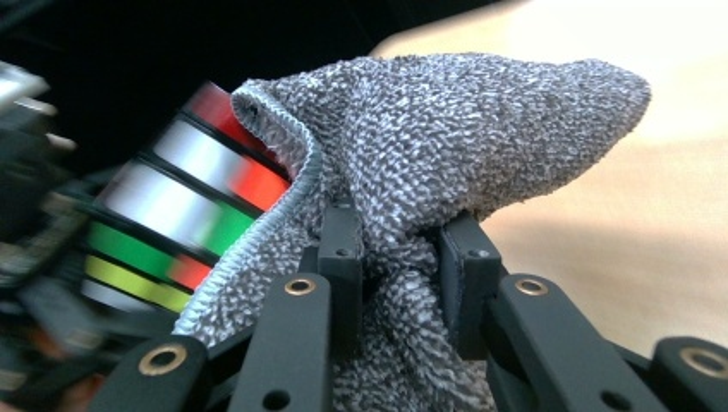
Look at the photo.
Prompt: Please tell me the depth of pixel (436, 90) as seen from the camera.
Response: approx. 9.2cm

Prompt: From this vantage point, how far off is pixel (296, 91)?
Response: approx. 10.1cm

Prompt: From the camera, how far is pixel (491, 134)?
Response: approx. 8.5cm

Prompt: Guess how far pixel (43, 134) is from the lens.
Response: approx. 14.9cm

Prompt: Could you estimate how far pixel (704, 261) is from the camera?
Response: approx. 15.7cm

Prompt: Pixel (527, 244) — depth?
Response: approx. 21.0cm

